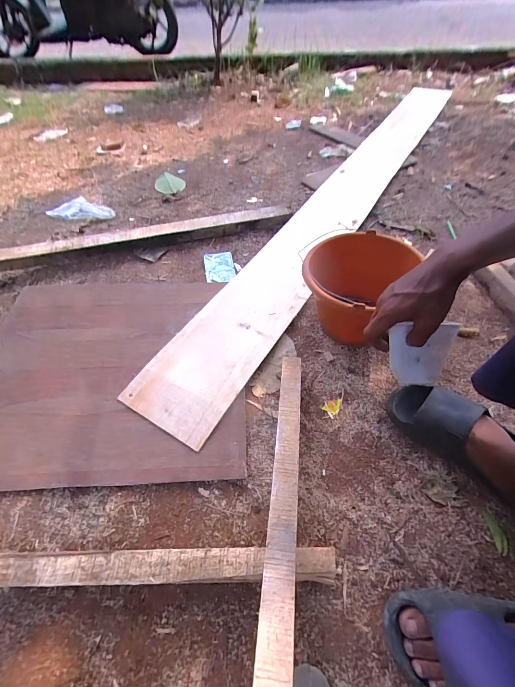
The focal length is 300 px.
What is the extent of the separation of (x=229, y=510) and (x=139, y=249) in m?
0.767

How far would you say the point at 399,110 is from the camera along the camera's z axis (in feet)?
5.295

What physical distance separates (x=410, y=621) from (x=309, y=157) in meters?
1.554

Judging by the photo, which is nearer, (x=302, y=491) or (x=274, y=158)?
(x=302, y=491)

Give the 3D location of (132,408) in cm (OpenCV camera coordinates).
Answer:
(-24.9, 12.9, 60.0)

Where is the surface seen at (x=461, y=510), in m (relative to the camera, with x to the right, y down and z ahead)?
(0.329, 0.269, 0.484)

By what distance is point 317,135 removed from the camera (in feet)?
5.209

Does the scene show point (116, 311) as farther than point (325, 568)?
Yes

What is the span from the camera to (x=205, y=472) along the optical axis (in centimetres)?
52.2

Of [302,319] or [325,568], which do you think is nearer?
[325,568]

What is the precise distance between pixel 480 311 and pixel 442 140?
1137mm

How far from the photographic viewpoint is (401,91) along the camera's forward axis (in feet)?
6.629

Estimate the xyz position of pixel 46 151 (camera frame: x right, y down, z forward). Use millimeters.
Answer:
(-993, -907, 1417)

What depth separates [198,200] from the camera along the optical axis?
1.132m

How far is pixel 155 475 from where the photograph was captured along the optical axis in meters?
0.520

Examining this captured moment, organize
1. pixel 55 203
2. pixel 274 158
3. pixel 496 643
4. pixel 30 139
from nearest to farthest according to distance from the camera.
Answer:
pixel 496 643
pixel 55 203
pixel 274 158
pixel 30 139

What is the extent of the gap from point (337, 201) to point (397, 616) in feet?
4.292

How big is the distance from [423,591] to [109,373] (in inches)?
25.91

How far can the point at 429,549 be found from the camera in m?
0.456

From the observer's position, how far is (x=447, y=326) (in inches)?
16.85

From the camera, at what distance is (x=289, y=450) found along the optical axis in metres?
0.468

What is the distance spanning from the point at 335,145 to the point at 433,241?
2.675 feet

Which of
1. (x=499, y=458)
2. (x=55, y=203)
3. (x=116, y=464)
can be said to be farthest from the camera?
(x=55, y=203)
